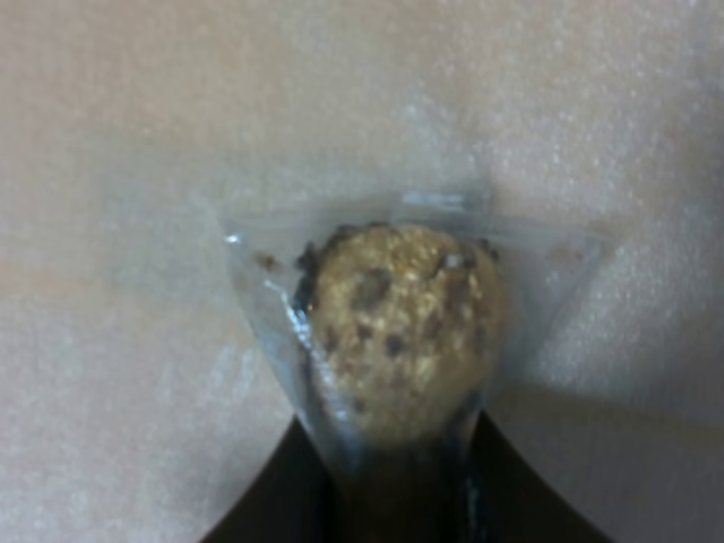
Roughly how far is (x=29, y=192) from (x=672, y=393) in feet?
0.407

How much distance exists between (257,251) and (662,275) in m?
0.072

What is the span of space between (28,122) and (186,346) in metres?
0.048

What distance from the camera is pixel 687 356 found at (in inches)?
5.12

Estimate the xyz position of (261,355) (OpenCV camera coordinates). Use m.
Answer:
(-0.020, 0.016, 0.133)

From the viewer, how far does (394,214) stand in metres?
0.120

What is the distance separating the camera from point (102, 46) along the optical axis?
113mm

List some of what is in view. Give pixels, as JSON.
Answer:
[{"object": "cookie", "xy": [396, 328]}]

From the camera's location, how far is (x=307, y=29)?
0.111 metres

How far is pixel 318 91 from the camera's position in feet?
0.375

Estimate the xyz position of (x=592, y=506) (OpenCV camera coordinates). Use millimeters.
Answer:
(47, 48, 143)

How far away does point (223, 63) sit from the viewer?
113 mm

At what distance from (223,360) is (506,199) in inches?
2.43

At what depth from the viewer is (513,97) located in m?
0.113

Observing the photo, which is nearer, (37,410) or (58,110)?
(58,110)

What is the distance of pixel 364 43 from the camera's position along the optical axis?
0.111 m

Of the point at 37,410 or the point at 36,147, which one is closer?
the point at 36,147

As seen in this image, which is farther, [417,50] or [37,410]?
[37,410]
